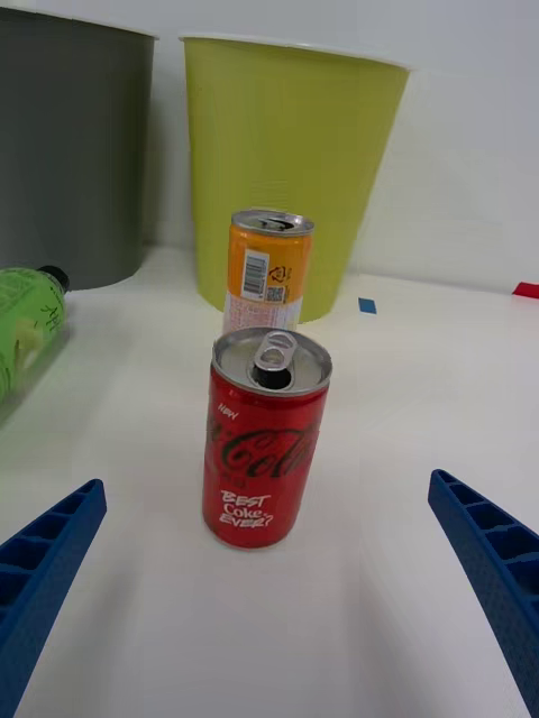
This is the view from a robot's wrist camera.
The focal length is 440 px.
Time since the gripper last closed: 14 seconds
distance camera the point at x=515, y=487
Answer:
11.4 in
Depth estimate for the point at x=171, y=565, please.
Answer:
8.5 in
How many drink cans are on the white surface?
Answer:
There are two drink cans.
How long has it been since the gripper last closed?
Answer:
It has been 14 seconds since the gripper last closed.
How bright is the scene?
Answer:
Brightly and evenly lit
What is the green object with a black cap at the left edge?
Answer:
A green plastic bottle
